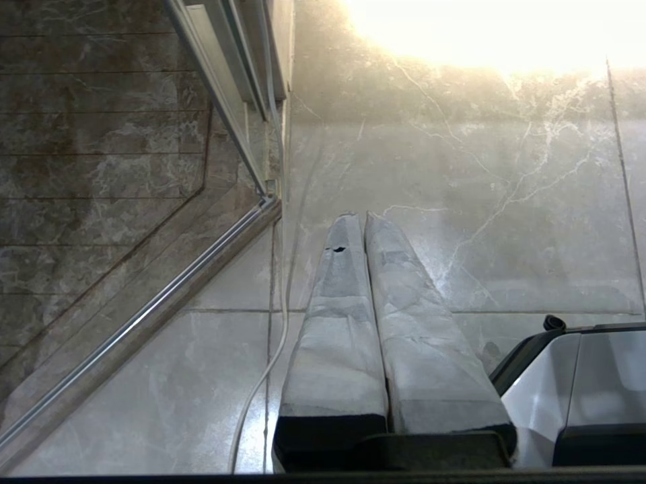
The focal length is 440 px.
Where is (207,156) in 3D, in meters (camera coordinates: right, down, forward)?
(-0.174, -0.130, 0.659)

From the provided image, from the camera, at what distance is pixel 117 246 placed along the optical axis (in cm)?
62.0

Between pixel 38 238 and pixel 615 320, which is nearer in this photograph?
pixel 615 320

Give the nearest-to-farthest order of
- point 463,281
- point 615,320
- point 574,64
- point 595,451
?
point 595,451 → point 615,320 → point 463,281 → point 574,64

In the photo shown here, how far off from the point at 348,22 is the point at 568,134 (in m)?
0.391

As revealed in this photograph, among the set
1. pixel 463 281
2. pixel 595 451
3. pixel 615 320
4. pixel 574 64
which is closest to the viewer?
pixel 595 451

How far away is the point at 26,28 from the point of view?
2.373ft

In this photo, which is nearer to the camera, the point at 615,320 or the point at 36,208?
the point at 615,320

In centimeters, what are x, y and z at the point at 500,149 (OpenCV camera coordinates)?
(26.9, -14.0, 66.0)

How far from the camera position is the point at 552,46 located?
698 mm

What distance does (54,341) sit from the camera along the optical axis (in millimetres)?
593

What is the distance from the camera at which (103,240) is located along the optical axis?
62.2 cm

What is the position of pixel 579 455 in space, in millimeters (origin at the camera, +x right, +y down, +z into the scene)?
(214, 179, 360)

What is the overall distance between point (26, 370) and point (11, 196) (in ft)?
0.837

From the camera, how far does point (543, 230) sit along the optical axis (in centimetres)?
63.2

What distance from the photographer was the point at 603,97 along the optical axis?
0.676 m

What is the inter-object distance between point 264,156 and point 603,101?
0.529 meters

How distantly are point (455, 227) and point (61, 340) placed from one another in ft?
1.880

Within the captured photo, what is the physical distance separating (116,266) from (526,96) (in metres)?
0.664

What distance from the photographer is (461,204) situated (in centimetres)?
64.3

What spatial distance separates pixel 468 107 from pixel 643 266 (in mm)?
341

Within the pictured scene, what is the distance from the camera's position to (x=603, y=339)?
1.255ft

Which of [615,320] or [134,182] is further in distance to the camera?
[134,182]
